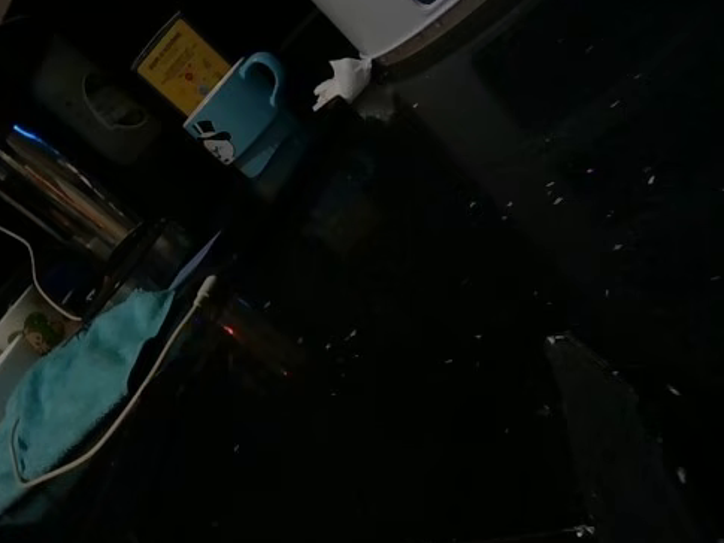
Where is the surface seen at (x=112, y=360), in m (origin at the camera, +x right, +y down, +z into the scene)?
(-0.185, 0.066, 0.440)

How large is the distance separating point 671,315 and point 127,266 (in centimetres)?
50.5

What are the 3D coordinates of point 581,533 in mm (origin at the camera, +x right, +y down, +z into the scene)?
(39, 47, 110)

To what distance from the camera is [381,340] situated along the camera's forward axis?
213 millimetres

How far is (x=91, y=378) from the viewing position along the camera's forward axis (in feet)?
1.445

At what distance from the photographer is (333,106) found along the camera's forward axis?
471mm

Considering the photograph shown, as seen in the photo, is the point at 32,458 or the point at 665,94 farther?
the point at 32,458

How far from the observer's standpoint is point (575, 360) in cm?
10.0

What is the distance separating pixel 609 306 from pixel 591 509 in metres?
0.070

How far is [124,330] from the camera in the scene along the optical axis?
0.465 meters

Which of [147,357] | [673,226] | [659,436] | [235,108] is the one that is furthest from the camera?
[235,108]

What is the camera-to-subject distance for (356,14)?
0.436 meters

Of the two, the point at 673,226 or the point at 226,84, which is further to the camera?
the point at 226,84

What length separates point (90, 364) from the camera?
452 millimetres

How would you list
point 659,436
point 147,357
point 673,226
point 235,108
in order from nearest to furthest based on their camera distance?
point 659,436 < point 673,226 < point 147,357 < point 235,108

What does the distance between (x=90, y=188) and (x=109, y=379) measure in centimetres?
23.9

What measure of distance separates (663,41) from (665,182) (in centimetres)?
7.5

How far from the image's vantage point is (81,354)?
18.55 inches

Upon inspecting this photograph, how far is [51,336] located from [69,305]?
0.044 meters

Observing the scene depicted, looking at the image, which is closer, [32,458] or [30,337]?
[32,458]

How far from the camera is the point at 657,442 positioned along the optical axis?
2.92 inches

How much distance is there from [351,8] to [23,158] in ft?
1.090

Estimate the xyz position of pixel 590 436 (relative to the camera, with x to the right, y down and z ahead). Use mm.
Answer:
(34, 25, 92)
